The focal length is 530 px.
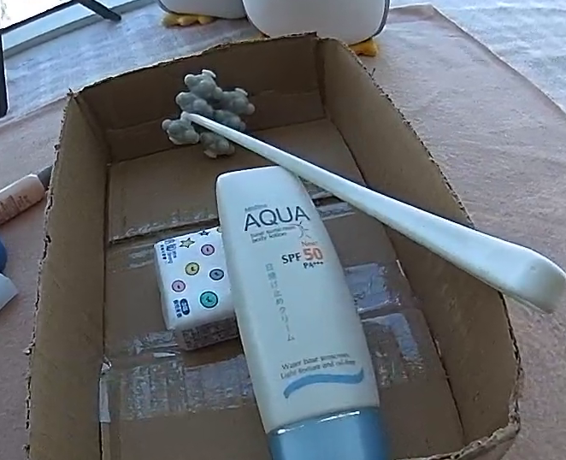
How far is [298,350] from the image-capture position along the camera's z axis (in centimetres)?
18.7

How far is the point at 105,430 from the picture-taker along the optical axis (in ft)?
0.687

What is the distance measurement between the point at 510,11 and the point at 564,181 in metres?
0.283

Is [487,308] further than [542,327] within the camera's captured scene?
No

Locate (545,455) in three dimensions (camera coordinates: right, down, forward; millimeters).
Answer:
(120, 86, 195)

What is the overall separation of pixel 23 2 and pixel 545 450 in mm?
661

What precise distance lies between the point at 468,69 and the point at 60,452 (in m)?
0.396

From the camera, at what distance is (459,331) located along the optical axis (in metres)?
0.208

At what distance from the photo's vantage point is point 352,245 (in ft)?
0.907

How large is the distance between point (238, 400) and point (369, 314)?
74mm

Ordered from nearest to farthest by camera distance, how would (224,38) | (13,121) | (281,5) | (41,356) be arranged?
(41,356) → (281,5) → (13,121) → (224,38)

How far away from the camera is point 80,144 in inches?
11.64

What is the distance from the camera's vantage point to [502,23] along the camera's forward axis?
0.473 meters

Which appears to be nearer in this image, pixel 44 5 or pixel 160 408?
pixel 160 408

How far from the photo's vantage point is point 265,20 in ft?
1.341

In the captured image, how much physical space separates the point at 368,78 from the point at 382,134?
33mm

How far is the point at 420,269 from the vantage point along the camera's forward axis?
246mm

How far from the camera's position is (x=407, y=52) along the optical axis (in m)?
0.425

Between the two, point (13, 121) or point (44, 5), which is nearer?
point (13, 121)

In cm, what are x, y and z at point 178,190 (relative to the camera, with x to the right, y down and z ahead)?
(-6.2, -2.5, 31.6)

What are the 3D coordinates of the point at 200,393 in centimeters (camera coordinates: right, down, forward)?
(-3.5, 7.1, 22.1)

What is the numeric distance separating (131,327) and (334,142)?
0.565 feet

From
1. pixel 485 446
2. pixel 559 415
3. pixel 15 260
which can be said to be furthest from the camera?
pixel 15 260
